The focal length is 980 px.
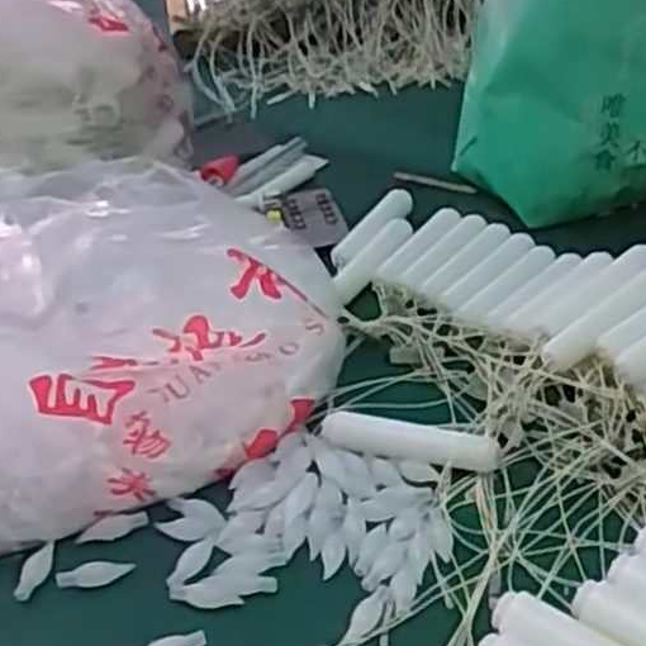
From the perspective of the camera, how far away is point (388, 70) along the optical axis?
37.50 inches

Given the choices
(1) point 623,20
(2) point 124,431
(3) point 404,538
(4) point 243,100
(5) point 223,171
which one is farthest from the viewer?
(4) point 243,100

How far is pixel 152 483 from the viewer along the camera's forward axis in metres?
0.49

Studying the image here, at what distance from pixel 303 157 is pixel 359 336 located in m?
0.27

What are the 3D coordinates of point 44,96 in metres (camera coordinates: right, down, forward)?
(-0.194, -0.159, 0.737)

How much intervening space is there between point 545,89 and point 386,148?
208mm

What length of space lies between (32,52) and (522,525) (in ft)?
1.63

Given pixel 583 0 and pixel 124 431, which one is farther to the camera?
pixel 583 0

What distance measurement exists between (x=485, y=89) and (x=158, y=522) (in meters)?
0.38

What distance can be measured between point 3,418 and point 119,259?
0.308 ft

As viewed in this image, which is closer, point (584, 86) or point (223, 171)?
point (584, 86)

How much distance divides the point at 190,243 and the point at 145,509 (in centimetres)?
13.5

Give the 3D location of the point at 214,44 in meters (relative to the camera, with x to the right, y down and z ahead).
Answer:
(-0.104, -0.277, 1.021)

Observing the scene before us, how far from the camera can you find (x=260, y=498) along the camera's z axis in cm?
47.9

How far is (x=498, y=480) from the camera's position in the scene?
0.48 m

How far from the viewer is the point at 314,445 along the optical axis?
0.51 meters

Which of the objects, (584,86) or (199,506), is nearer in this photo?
(199,506)

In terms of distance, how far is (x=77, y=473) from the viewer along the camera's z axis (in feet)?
1.58

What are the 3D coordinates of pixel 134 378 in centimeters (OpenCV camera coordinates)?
(-9.0, 2.8, 49.2)

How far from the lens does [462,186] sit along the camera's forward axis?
2.423 feet

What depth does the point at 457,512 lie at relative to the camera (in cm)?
46.7

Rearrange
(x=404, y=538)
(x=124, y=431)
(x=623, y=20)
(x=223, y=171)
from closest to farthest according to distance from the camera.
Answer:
(x=404, y=538)
(x=124, y=431)
(x=623, y=20)
(x=223, y=171)

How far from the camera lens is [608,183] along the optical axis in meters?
0.64
